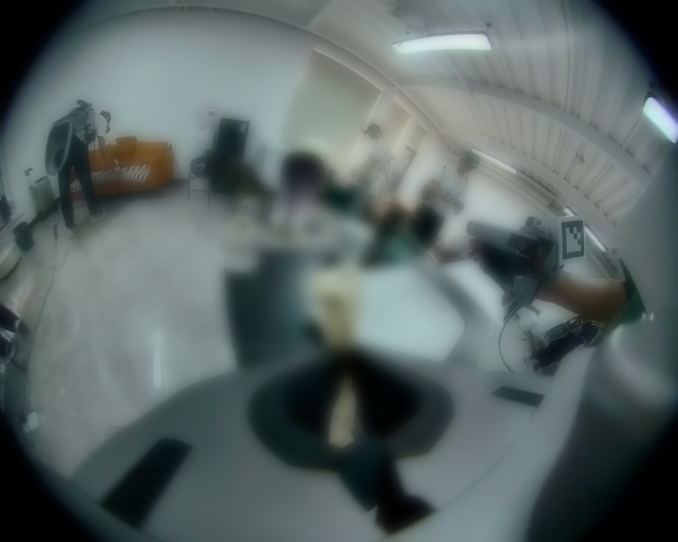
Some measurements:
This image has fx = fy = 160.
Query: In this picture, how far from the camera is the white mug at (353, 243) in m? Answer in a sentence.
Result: In this image, the depth of the white mug at (353, 243) is roughly 0.356 m.
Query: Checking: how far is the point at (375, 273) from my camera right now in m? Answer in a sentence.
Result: In camera coordinates, the point at (375, 273) has a depth of 0.437 m.
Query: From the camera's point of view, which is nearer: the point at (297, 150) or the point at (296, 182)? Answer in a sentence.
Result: Comparing the point at (297, 150) with the point at (296, 182), the nearer to the camera is the point at (297, 150).
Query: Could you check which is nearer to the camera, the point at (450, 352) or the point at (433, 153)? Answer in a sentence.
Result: Between the point at (450, 352) and the point at (433, 153), the one more in the foreground is the point at (450, 352).
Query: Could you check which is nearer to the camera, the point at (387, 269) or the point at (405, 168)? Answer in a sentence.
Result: Of the point at (387, 269) and the point at (405, 168), nearest the camera position is the point at (387, 269).
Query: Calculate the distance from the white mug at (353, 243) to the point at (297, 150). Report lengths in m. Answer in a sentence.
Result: The white mug at (353, 243) and the point at (297, 150) are 1.189 m apart.
